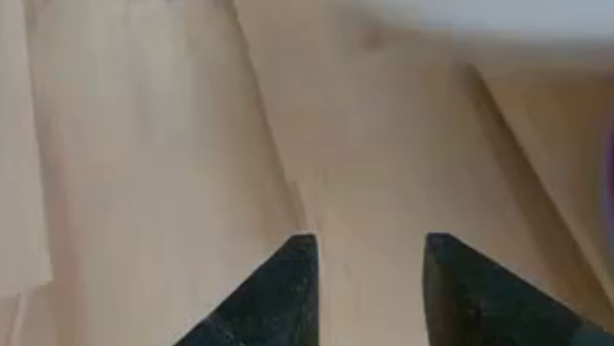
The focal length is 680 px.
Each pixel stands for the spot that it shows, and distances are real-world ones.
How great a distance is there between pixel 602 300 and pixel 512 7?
0.18 meters

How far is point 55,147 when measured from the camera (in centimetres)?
41.6

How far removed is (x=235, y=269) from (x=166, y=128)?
10.0 centimetres

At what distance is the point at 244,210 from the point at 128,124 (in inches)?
3.76

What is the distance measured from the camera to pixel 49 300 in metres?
0.38

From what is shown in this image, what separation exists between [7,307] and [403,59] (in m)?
0.27

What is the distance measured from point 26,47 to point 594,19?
1.225 feet

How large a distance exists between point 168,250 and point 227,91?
10.4 cm

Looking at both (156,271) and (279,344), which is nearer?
(279,344)

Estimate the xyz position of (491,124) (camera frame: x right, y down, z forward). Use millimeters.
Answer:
(104, -27, 381)

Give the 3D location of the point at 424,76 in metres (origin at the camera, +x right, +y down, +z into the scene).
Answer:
(0.070, -0.057, 0.399)

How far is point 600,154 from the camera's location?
322 millimetres

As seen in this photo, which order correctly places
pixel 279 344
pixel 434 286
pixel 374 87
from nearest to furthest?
pixel 279 344
pixel 434 286
pixel 374 87

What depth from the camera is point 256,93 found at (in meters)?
0.41

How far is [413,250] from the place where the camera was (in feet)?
1.17

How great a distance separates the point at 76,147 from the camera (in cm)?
41.4

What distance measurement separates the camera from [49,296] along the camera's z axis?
0.38 m

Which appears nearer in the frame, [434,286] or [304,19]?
[434,286]

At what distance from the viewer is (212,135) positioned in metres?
0.40

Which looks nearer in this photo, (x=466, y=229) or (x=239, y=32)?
(x=466, y=229)

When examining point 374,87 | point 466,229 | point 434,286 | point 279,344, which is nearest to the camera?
point 279,344

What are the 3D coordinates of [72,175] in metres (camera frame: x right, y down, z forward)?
(-0.140, 0.001, 0.405)

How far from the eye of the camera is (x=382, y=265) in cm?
35.7
